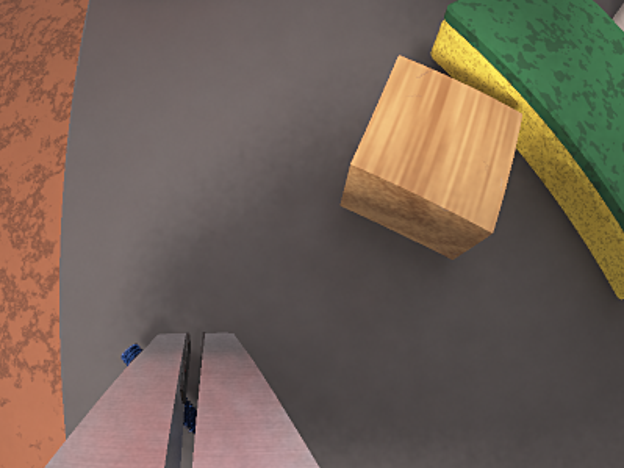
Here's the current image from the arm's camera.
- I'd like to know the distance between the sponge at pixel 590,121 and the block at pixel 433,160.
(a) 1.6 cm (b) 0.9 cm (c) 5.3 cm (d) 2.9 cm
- (c) 5.3 cm
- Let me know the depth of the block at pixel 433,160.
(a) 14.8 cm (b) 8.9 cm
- (b) 8.9 cm
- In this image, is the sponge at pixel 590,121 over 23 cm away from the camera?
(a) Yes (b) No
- (b) No
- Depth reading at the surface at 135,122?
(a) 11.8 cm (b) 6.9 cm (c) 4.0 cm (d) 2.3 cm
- (a) 11.8 cm
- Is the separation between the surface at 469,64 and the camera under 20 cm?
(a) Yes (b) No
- (a) Yes
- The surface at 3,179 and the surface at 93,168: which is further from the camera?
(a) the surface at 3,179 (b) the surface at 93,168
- (a) the surface at 3,179
